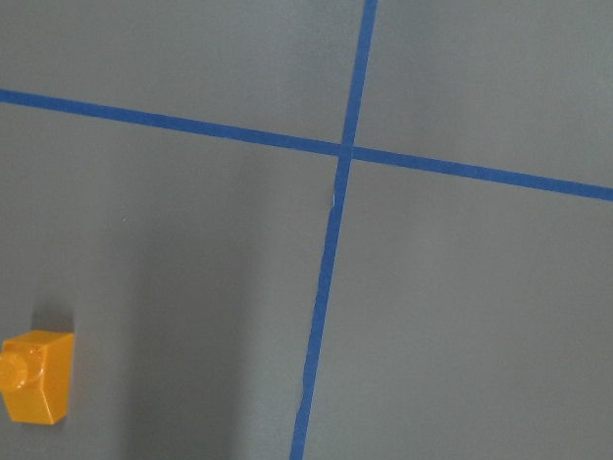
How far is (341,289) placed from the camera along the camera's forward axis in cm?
35.3

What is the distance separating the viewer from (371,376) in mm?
353

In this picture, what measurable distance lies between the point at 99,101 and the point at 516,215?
0.337 meters

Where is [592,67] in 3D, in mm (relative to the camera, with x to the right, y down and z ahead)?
(227, -129, 356)

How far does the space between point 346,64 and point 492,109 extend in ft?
0.395

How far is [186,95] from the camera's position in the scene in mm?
354

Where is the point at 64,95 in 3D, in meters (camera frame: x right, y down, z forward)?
(-0.188, -0.104, 0.353)

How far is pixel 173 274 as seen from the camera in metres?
0.352

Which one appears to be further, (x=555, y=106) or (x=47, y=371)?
(x=555, y=106)

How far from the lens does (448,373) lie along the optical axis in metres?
0.353

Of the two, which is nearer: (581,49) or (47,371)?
(47,371)

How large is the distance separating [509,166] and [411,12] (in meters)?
0.144

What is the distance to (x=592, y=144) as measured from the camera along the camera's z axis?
0.356 m

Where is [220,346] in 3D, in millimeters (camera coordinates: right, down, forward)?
(-67, 90, 352)

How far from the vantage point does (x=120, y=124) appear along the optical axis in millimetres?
353

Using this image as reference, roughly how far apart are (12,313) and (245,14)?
11.60 inches

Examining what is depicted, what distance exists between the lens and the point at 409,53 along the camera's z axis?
1.165ft

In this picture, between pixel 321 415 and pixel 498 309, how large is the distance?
16.1 centimetres

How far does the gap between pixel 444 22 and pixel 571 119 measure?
126 mm

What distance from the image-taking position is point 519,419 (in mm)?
353

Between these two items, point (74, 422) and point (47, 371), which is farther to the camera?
point (74, 422)
